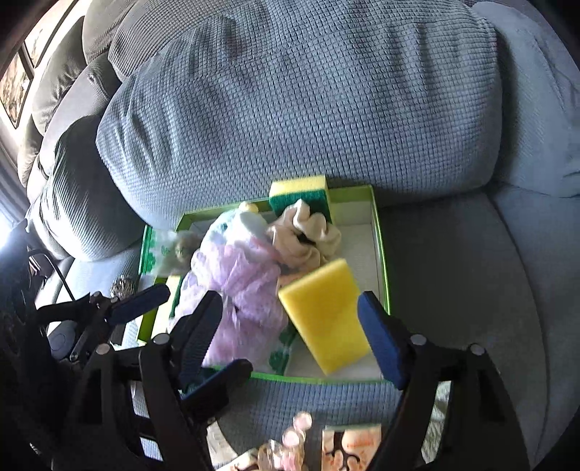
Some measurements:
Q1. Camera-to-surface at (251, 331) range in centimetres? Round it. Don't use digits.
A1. Eighteen centimetres

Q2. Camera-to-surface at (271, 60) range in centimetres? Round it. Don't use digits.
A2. Eighteen centimetres

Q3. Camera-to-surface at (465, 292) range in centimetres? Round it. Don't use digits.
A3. Twenty centimetres

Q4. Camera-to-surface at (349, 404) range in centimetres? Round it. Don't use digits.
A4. Seventeen centimetres

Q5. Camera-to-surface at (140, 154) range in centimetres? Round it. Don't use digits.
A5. Twenty-five centimetres

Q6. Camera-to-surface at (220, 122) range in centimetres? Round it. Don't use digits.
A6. Twenty-two centimetres

